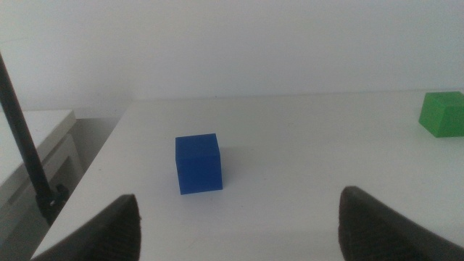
Question: Depth-wise, which is further back, the green cube at (442, 114) or the blue cube at (197, 164)? Answer in a sentence.
Answer: Between the green cube at (442, 114) and the blue cube at (197, 164), the one lying at greater depth is the green cube.

Question: i wonder if the blue cube at (197, 164) is wider than 3.2 centimeters
(Y/N)
Answer: Y

Question: Tell me the distance from the viewpoint to the dark pole at (25, 138). Answer in a sentence.
Answer: The depth of the dark pole at (25, 138) is 43.3 centimeters.

